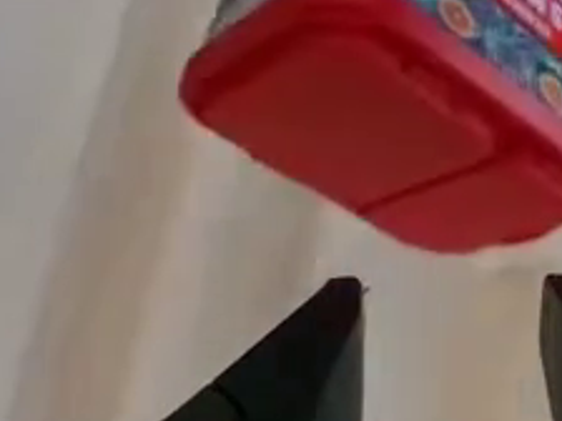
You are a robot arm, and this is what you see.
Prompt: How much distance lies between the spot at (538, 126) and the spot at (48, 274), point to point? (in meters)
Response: 0.151 meters

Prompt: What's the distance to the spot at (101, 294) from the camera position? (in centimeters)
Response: 23.0 centimeters

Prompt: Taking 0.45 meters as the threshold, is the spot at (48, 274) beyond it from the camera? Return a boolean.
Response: false

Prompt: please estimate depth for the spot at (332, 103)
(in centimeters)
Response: 12.5 centimeters

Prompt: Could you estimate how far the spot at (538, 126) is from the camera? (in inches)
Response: 4.8 inches

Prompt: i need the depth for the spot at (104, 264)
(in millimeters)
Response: 233 millimeters

